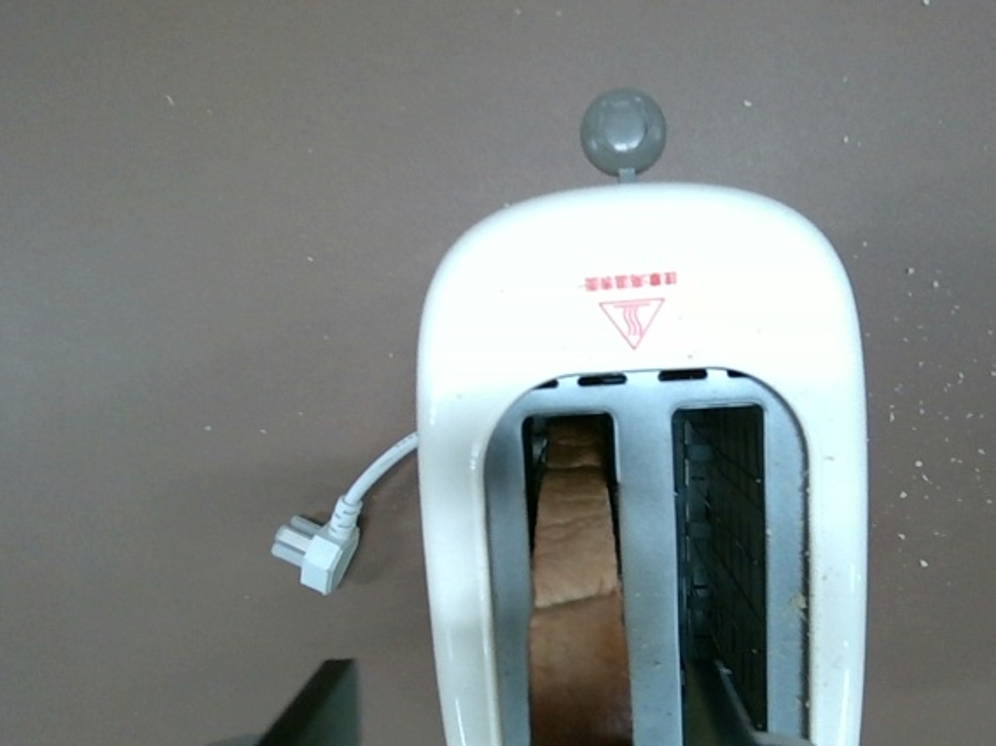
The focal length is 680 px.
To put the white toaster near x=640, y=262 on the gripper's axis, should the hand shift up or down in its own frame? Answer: up
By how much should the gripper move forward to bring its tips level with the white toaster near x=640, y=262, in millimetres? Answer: 22
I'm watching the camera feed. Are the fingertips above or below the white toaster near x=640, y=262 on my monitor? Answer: below
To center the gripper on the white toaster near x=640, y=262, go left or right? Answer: right
